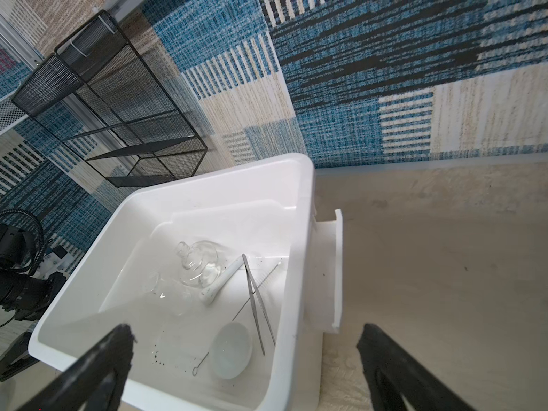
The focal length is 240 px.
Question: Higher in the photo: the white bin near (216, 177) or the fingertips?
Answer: the white bin near (216, 177)

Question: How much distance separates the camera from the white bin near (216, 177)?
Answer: approximately 322 millimeters

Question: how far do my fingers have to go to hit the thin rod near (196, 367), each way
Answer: left: 70 millimeters, down: 263 millimeters and forward: 146 millimeters

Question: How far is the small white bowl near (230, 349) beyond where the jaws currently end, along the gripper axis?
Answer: approximately 148 millimeters

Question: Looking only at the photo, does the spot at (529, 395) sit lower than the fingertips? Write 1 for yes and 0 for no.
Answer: 1

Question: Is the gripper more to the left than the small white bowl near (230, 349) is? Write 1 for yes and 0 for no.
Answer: 0

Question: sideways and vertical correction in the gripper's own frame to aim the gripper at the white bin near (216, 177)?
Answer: left: 38 millimeters and down: 24 millimeters

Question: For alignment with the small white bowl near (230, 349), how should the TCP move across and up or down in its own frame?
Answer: left: 20 millimeters and down: 228 millimeters

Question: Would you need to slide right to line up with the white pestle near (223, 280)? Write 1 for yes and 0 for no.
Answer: 0

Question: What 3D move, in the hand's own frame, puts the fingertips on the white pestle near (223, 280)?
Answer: left: 37 millimeters, down: 206 millimeters and forward: 251 millimeters

